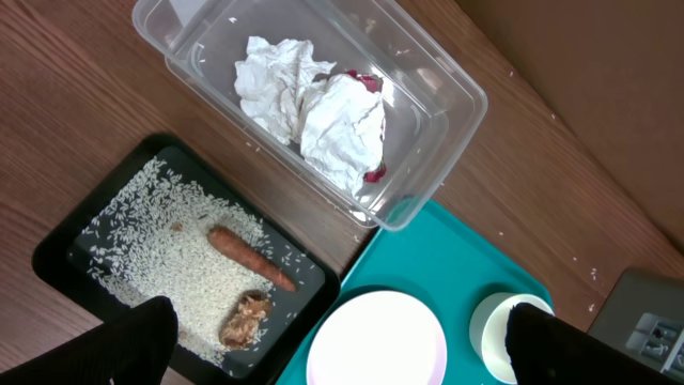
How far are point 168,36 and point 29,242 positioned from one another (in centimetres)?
25.8

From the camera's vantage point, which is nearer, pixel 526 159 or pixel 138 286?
pixel 138 286

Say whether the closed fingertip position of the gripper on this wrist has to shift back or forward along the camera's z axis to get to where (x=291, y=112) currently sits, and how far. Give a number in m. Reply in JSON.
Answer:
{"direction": "forward", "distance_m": 0.303}

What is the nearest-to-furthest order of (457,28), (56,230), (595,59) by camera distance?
(56,230), (595,59), (457,28)

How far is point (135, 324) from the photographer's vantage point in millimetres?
77

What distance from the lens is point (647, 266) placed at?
1.891ft

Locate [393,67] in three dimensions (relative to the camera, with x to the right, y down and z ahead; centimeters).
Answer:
(6.4, -16.1, 44.2)

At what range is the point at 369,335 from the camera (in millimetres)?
447

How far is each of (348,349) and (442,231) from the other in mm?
198

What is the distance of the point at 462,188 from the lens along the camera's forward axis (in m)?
0.486

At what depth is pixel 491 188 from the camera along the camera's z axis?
19.60 inches

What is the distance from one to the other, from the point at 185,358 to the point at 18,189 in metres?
0.249

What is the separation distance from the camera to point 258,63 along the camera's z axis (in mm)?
392

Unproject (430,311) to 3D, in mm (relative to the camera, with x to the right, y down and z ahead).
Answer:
(112, 153, 451)

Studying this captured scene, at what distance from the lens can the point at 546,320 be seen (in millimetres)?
80

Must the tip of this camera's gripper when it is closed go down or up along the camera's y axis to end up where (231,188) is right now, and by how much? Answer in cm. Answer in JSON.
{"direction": "up", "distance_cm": 4.0}

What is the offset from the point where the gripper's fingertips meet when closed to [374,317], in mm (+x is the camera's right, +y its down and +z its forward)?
(41, 125, 351)

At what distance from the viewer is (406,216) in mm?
353

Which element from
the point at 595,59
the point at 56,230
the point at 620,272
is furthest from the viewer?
the point at 620,272

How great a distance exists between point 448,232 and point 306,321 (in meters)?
0.223

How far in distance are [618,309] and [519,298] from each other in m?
0.203

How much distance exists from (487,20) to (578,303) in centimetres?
44.9

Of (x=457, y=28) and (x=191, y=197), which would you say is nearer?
(x=191, y=197)

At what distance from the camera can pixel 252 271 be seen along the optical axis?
0.410 metres

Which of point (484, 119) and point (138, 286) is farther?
point (484, 119)

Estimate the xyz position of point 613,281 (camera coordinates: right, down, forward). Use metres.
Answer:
(0.440, 0.143, 0.559)

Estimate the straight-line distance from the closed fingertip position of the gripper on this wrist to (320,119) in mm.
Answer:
306
